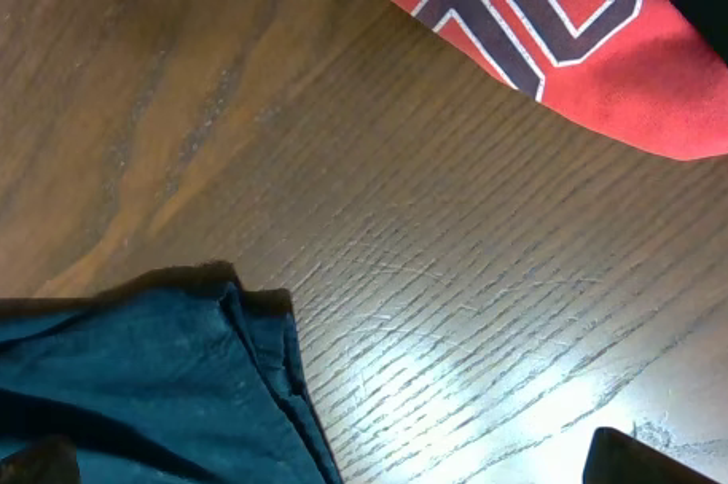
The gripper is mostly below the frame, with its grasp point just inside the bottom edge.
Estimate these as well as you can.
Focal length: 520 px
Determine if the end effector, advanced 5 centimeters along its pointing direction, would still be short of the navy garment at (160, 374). Yes.
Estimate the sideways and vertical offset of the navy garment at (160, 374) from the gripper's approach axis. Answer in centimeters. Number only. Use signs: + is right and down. -7.2, 5.6
